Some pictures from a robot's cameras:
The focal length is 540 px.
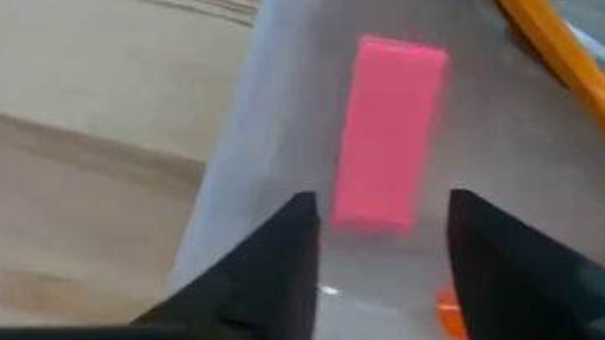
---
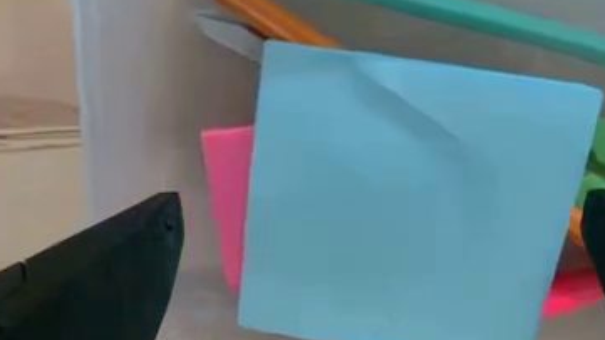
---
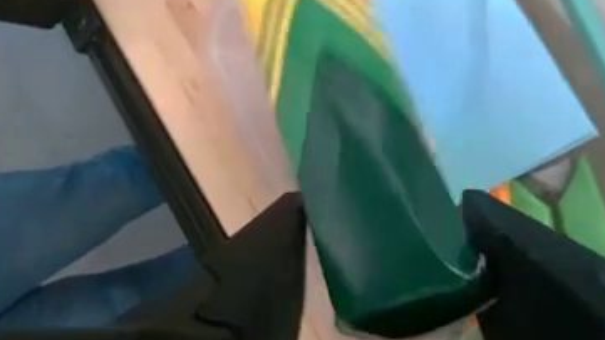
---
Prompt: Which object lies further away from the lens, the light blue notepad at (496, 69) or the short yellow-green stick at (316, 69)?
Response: The light blue notepad

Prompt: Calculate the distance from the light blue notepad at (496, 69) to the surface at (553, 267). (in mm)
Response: ~94 mm

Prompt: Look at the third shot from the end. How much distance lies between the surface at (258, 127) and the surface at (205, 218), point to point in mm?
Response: ~29 mm

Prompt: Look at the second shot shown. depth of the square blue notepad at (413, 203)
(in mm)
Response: ~128 mm

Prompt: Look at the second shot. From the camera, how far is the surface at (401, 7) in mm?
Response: ~130 mm

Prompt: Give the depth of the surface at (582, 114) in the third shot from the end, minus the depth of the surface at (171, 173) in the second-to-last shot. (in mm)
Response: -21 mm

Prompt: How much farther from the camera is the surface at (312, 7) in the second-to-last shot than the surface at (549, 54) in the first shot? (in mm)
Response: 21 mm

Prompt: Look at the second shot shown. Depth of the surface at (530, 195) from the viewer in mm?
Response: ~125 mm

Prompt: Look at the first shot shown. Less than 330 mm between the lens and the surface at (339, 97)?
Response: Yes

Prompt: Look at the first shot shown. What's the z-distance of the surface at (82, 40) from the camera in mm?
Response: ~136 mm

